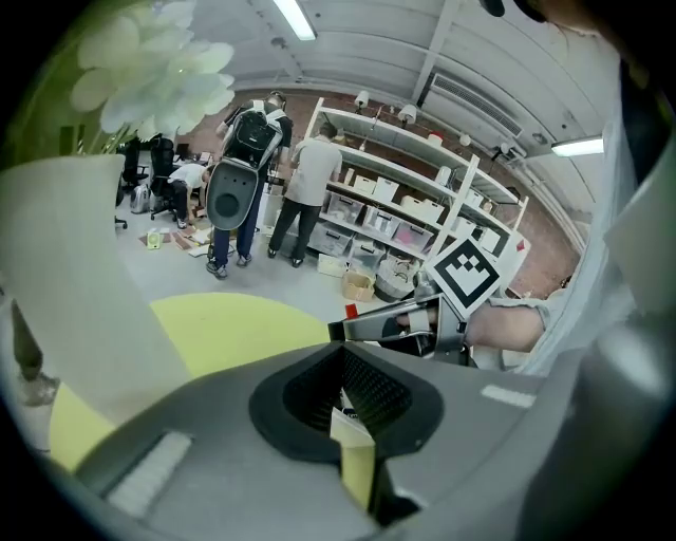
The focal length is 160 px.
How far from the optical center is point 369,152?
6.287 ft

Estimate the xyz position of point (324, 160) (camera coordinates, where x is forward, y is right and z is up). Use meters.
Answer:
(1.292, -0.130, 0.996)

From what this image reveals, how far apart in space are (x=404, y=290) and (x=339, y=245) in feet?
2.954

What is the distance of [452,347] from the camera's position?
134 mm

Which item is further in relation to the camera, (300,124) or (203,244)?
(300,124)

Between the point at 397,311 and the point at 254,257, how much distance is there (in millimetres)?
1718

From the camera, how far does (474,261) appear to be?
0.443 ft

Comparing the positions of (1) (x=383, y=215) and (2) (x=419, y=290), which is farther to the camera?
(1) (x=383, y=215)

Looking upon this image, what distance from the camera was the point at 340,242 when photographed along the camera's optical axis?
1893mm

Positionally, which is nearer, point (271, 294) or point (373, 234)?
point (271, 294)

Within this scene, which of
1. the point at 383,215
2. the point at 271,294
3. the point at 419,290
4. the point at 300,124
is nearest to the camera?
the point at 419,290

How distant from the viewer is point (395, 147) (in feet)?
5.896

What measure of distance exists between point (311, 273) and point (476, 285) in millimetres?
1652

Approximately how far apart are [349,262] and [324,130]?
145.6 centimetres

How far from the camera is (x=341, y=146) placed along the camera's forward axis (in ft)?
4.897

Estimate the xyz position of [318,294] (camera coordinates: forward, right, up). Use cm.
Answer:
(145.2, -19.0, -23.5)

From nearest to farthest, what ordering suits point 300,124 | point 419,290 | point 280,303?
point 419,290 < point 280,303 < point 300,124

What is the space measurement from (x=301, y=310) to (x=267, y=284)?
0.393 meters

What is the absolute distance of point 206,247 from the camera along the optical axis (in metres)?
1.343

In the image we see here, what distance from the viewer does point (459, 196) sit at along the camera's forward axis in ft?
4.715

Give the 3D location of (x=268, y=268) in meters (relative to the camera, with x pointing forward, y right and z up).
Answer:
(1.506, -0.696, -0.001)

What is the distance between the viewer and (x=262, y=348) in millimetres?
205

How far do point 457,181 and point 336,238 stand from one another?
6.112ft
